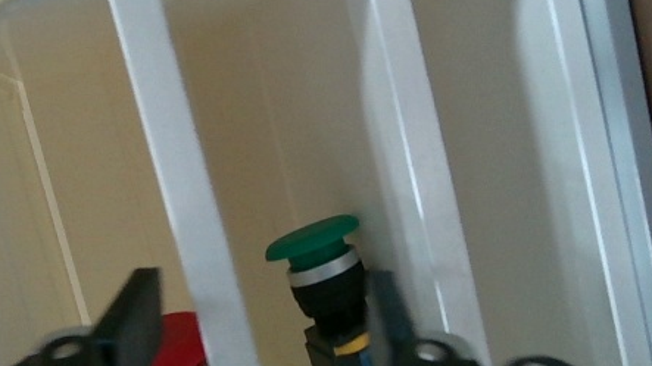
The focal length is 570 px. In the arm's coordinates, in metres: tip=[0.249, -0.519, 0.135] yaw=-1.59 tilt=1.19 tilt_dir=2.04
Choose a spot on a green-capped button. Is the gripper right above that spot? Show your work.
Green-capped button: at (318, 252)
Going straight down, the gripper lands at: (562, 200)
Gap right in the picture: about -0.031 m
Gap up in the picture: about -0.018 m
Picture right, in the arm's axes = (cos(yaw), sin(yaw)) = (cos(-1.59), sin(-1.59)) = (-0.019, -1.000)
Picture up, in the arm's axes = (-sin(yaw), cos(yaw)) = (1.000, -0.019)
Move = gap right * picture right + gap up * picture up = -0.031 * (-0.019, -1.000) + (-0.018) * (1.000, -0.019) = (-0.017, 0.031) m
Goal = tip + move = (0.249, -0.519) + (-0.017, 0.031) = (0.232, -0.488) m
Length of the move = sqrt((-0.017)^2 + 0.031^2) = 0.035 m
Lined up (within 0.02 m)? 0.035 >= 0.02, so no
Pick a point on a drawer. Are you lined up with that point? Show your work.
Drawer: at (177, 125)
Going straight down, the gripper lands at: (562, 200)
Gap right in the picture: about -0.016 m
Gap up in the picture: about 0.060 m
Picture right, in the arm's axes = (cos(yaw), sin(yaw)) = (cos(-1.59), sin(-1.59)) = (-0.019, -1.000)
Picture up, in the arm's axes = (-sin(yaw), cos(yaw)) = (1.000, -0.019)
Move = gap right * picture right + gap up * picture up = -0.016 * (-0.019, -1.000) + 0.060 * (1.000, -0.019) = (0.060, 0.015) m
Goal = tip + move = (0.249, -0.519) + (0.060, 0.015) = (0.309, -0.504) m
Length of the move = sqrt(0.060^2 + 0.015^2) = 0.062 m
Lined up (within 0.02 m)? 0.062 >= 0.02, so no
